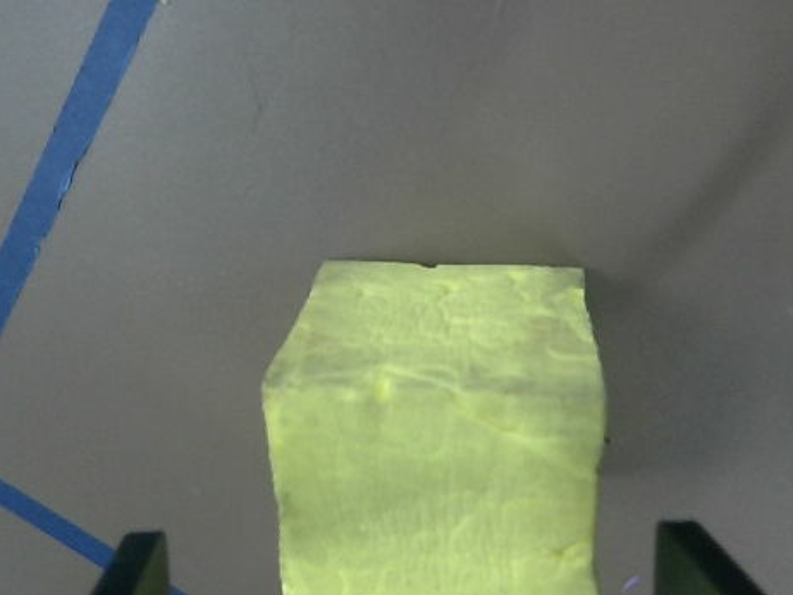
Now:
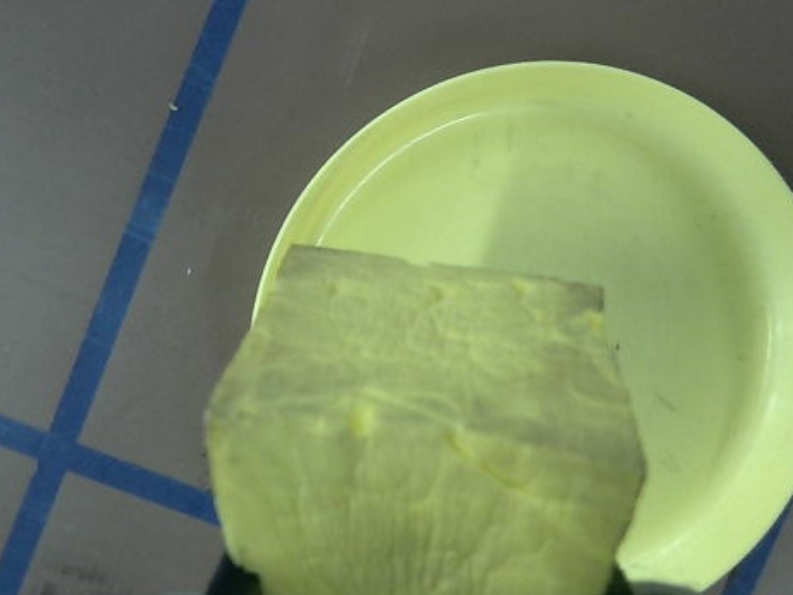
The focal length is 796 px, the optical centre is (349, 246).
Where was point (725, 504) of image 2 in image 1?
out of view
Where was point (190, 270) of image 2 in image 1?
out of view
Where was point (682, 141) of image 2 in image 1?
out of view
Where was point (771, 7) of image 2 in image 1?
out of view
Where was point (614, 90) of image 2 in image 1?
out of view
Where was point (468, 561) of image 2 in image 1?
moved
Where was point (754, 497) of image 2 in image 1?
out of view
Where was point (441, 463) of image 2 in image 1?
moved
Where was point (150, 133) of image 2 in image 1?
out of view
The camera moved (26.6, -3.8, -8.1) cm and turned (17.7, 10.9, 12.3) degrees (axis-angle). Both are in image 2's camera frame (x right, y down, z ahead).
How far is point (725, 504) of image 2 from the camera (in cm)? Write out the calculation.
In image 1: out of view, so can't triangulate
Depth by eye ≈ 26.4 cm
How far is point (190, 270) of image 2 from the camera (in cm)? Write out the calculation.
In image 1: out of view, so can't triangulate
Depth by eye ≈ 26.3 cm
